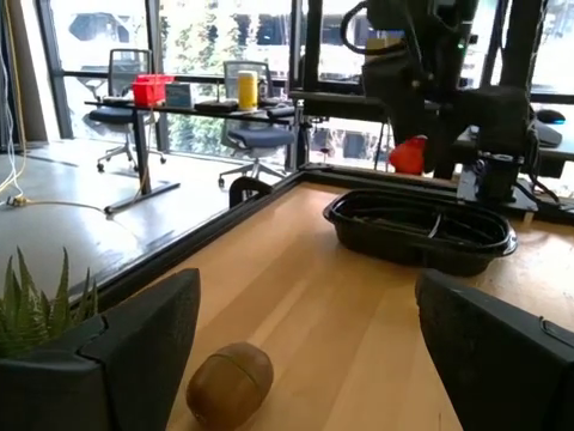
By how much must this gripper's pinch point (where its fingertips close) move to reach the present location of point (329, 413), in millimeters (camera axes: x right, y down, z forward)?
(24, 125, 173)

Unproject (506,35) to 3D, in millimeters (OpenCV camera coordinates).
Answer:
(326, -268, 583)

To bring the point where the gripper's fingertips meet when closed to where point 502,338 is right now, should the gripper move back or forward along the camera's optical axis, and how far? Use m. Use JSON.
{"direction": "back", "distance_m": 0.038}

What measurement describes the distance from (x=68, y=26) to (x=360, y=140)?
3009 millimetres

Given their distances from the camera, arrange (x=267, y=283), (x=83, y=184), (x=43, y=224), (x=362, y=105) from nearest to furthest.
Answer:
(x=267, y=283) < (x=362, y=105) < (x=43, y=224) < (x=83, y=184)

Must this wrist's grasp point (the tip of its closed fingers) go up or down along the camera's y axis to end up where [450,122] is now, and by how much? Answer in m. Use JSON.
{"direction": "up", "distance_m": 0.121}

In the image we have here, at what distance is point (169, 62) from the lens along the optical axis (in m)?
3.43

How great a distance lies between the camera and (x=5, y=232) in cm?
218.0

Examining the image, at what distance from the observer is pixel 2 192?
277.9 cm

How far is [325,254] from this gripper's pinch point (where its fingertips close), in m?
0.41

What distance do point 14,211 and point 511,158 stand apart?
284.2cm

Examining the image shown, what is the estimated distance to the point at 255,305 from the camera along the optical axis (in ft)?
1.32

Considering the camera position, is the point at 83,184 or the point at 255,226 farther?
the point at 83,184

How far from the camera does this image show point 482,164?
683 mm

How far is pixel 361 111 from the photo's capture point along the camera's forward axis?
1.09 metres

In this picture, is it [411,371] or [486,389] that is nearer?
[486,389]

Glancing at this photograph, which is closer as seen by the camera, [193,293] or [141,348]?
[141,348]

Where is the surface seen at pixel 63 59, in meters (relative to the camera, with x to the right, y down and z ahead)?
(-2.213, -1.549, 3.754)

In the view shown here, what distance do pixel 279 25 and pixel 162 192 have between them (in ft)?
5.22

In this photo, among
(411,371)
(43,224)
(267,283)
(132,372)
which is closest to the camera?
(132,372)

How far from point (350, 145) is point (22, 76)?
3.21 meters

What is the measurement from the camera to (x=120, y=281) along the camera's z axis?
390 mm

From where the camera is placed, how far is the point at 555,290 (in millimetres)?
458

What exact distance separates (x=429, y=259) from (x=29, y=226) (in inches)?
98.68

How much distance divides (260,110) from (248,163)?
129.8 cm

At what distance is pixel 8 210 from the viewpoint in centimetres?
249.9

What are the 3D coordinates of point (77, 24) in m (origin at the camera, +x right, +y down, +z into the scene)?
(-1.988, -1.807, 3.588)
